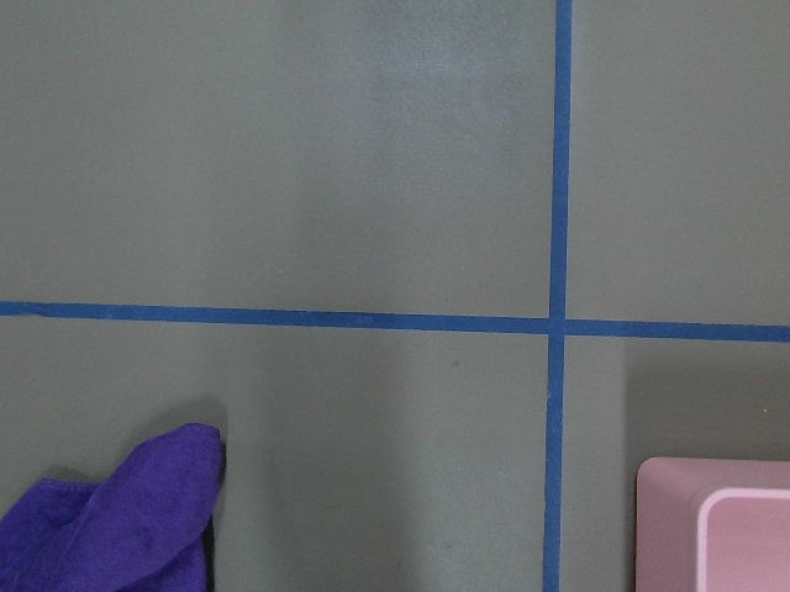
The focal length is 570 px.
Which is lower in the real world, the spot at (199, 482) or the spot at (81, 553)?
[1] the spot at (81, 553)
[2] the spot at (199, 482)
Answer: [2]
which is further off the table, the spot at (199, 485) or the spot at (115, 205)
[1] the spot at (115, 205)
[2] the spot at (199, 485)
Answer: [2]
